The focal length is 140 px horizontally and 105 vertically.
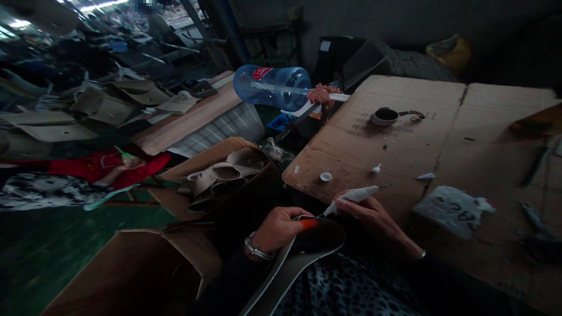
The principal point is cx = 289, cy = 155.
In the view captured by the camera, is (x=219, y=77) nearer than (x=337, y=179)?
No

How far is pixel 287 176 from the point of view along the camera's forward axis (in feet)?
1.374

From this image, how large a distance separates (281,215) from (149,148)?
0.921 m

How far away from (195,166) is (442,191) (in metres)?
1.217

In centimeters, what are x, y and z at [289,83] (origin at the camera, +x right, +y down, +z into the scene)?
(0.1, -42.1, 60.1)

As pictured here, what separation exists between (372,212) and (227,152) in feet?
3.498

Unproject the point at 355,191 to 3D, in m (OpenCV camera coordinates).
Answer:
(0.126, 0.090, 0.261)

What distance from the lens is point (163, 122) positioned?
908 mm

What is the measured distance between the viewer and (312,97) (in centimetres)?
63.5

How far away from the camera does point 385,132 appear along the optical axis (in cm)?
43.0

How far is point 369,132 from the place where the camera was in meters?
0.441

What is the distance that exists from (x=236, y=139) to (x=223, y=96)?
40.7 centimetres

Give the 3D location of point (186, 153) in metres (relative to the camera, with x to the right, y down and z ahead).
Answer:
(-0.677, -0.022, 0.906)

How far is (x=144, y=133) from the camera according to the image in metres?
0.855

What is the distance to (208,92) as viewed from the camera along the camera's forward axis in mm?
1019

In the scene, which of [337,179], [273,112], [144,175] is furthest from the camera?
[273,112]

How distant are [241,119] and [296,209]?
3.342 feet

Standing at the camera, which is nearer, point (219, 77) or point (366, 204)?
point (366, 204)

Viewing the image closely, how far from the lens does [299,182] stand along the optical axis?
0.401 meters

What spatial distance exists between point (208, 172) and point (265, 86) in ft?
2.557

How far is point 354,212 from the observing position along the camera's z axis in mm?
246

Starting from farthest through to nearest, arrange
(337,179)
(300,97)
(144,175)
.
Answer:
(144,175), (300,97), (337,179)

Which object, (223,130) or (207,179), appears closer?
(207,179)
